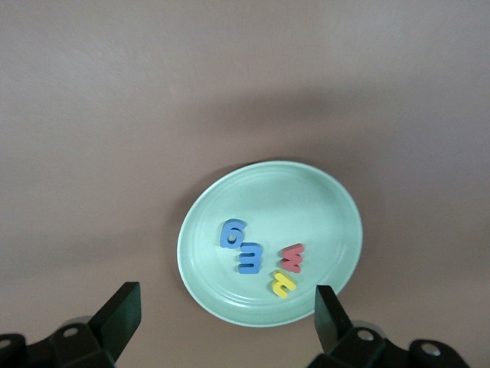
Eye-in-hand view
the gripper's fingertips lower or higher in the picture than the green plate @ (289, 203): lower
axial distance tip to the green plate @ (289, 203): 16.5 centimetres
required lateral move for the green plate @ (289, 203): right
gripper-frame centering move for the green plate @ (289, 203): 5.6 centimetres to the right, 3.0 centimetres up
